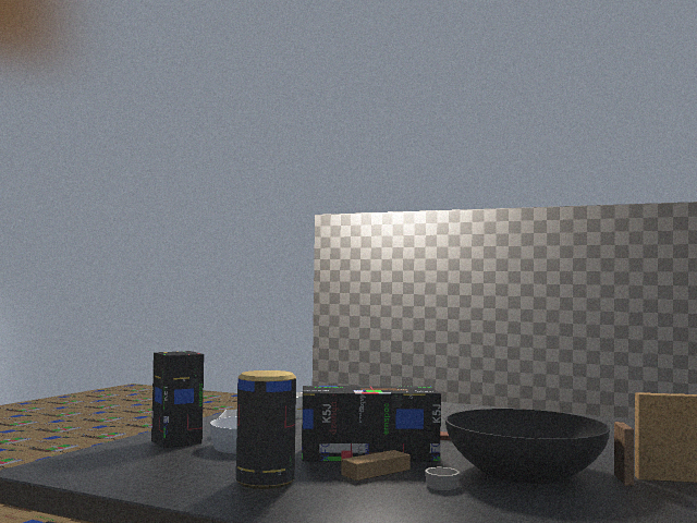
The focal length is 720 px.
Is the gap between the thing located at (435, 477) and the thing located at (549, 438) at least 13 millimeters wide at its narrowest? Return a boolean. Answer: True
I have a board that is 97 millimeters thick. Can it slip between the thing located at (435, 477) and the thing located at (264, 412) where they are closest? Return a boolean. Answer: True
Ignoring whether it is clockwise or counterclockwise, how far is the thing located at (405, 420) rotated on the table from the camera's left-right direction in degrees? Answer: 4
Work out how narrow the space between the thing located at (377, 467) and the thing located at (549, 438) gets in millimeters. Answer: 53
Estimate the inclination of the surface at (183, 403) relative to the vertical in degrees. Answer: 0
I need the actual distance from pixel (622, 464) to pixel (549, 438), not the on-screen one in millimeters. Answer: 122
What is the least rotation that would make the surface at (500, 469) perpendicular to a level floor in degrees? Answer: 48
